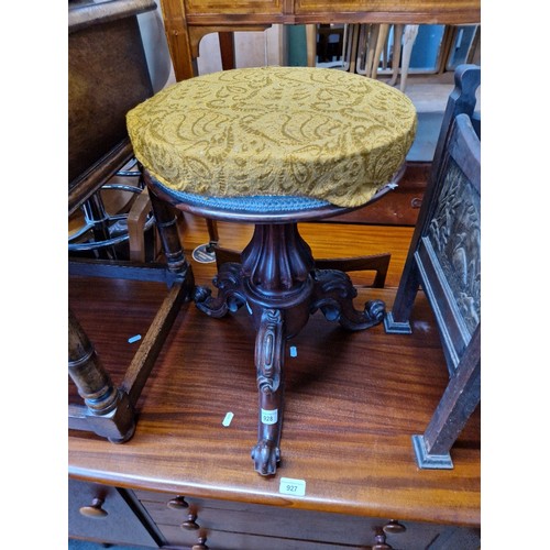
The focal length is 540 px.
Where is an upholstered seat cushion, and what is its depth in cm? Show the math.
Position in the image: (274, 133)
Endpoints: (129, 133), (413, 133)
Apparent size = 413 - 129 = 284 px
Actual size ≈ 32.2 cm
Depth = focal length * actual size / apparent size = 540 * 32.2 / 284 = 61.2 cm
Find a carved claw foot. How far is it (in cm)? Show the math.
Position in the image: (342, 301)
Endpoints: (314, 278), (377, 323)
Apparent size = sqrt((377 - 314)^2 + (323 - 278)^2) = 77 px
Actual size ≈ 13.2 cm
Depth = focal length * actual size / apparent size = 540 * 13.2 / 77 = 92.6 cm
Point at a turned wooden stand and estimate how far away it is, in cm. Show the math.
Position in the image: (277, 298)
Endpoints: (266, 212), (275, 470)
Apparent size = sqrt((275 - 266)^2 + (470 - 212)^2) = 258 px
Actual size ≈ 39.4 cm
Depth = focal length * actual size / apparent size = 540 * 39.4 / 258 = 82.5 cm
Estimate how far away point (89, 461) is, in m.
0.766
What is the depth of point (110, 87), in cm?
72.1
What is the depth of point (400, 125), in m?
0.627
